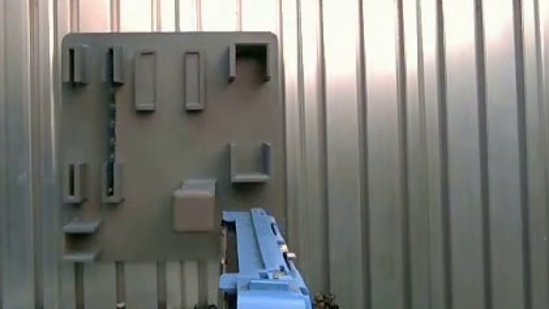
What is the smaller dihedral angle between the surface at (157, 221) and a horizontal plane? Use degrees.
2°
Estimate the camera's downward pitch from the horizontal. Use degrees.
83°
